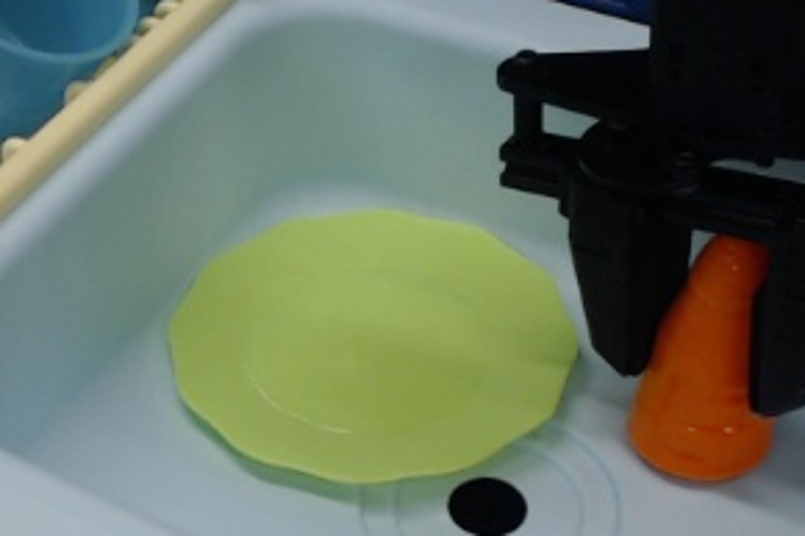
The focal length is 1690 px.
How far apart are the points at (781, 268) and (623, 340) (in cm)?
4.5
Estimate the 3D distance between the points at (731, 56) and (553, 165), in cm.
5.5
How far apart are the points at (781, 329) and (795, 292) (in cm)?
1.0
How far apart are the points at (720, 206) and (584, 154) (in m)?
0.030
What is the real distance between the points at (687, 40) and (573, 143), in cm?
4.8
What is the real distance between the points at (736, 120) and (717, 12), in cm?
2.2
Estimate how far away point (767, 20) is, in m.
0.305
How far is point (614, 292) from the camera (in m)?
0.361
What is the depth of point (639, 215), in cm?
34.8
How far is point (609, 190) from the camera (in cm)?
34.5
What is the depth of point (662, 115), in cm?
33.0
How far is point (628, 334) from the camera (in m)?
0.366
